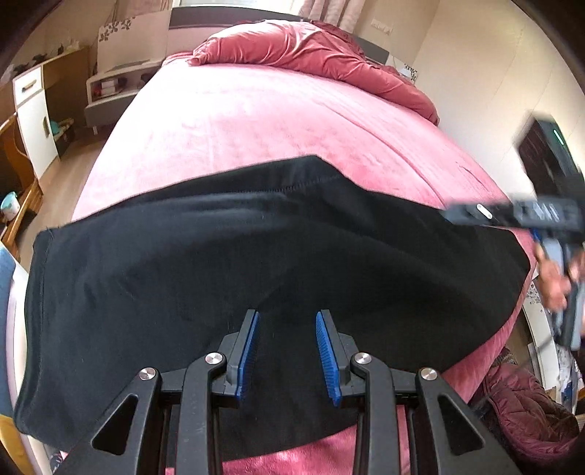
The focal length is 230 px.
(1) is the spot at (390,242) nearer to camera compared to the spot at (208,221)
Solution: No.
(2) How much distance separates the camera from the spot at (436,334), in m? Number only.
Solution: 0.18
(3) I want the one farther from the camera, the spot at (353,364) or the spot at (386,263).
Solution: spot at (386,263)
